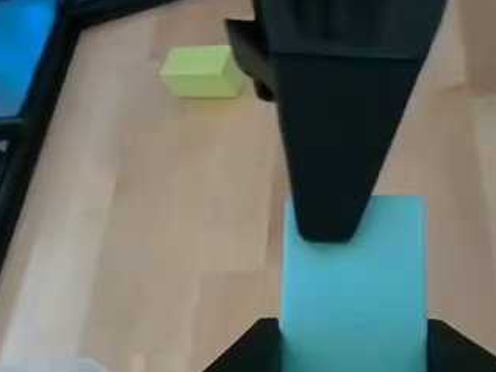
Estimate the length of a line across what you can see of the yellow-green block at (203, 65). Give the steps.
Real span ≈ 3.9 cm
Endpoints: (203, 47), (203, 97)
Span in the image = 97 - 47 = 50 px
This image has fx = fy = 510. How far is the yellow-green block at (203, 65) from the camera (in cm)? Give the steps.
Distance = focal length · real span / span in the image = 510 · 3.9 / 50 = 39.8 cm
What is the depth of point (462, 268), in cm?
29.1
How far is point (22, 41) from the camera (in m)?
2.44
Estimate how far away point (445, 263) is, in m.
0.30
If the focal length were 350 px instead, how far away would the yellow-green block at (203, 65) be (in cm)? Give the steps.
Distance = focal length · real span / span in the image = 350 · 3.9 / 50 = 27.3 cm
